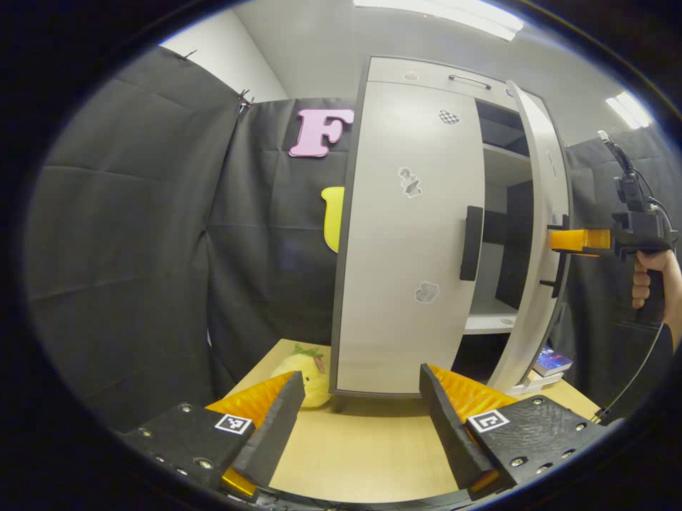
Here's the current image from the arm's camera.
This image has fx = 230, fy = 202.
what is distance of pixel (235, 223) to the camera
I'd say 31.9 inches.
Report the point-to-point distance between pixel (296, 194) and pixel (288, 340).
Straight line: 25.1 inches.
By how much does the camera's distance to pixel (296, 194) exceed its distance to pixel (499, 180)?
Something like 10.5 inches.
